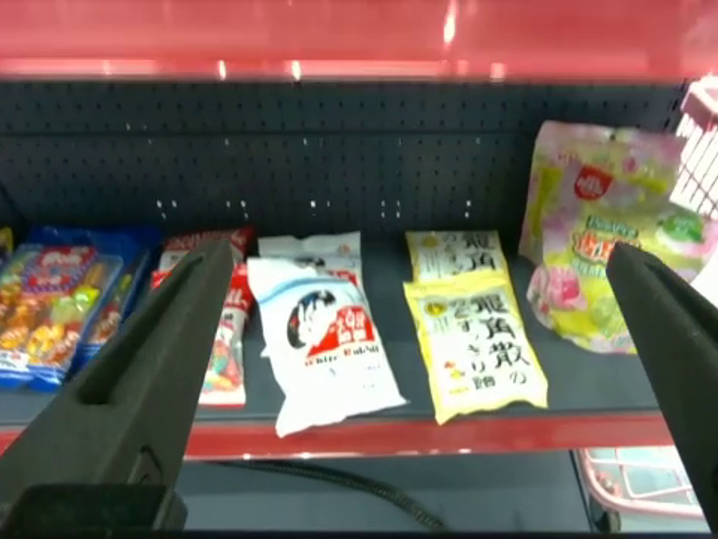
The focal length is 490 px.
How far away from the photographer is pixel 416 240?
25.53 inches

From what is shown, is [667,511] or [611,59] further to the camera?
[667,511]

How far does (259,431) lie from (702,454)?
45.0 centimetres

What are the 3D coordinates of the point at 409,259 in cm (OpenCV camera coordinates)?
(6.5, -1.2, 63.8)

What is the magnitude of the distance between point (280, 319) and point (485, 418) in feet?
0.767

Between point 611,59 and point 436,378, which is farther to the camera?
point 436,378

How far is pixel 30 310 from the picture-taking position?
0.564 meters

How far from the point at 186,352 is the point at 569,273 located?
1.613ft

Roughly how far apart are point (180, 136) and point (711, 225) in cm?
56.2

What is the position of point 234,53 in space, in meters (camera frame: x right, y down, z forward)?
(-0.059, -0.102, 0.238)

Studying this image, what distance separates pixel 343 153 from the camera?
590mm

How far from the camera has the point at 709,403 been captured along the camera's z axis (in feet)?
0.281

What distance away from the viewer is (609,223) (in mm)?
478

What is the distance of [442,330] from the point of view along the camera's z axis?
541mm

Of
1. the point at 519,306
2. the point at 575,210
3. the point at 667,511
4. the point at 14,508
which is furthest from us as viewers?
the point at 667,511

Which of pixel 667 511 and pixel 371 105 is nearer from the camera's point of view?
pixel 371 105

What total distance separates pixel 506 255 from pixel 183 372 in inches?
23.34

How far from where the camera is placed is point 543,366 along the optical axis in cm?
53.1

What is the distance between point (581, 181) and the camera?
1.641ft

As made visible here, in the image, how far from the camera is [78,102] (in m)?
0.556

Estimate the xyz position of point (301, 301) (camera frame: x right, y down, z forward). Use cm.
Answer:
(-6.0, 3.5, 52.5)

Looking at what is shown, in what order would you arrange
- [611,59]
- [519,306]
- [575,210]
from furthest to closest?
1. [519,306]
2. [575,210]
3. [611,59]

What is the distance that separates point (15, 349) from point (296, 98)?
39.7cm
